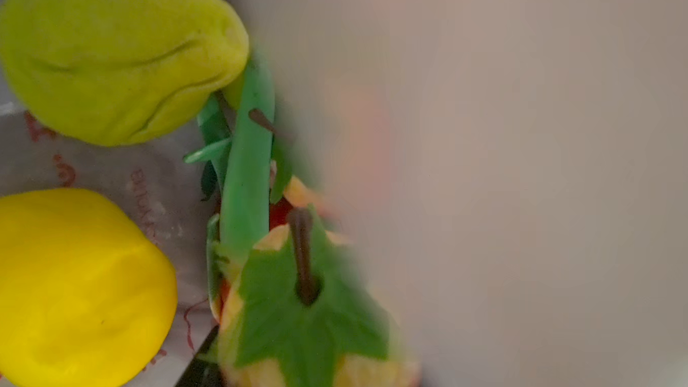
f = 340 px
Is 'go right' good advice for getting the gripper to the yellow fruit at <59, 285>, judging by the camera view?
No
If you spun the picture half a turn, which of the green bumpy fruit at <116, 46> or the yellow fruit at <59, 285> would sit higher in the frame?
The yellow fruit
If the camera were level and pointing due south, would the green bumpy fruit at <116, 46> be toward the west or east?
East
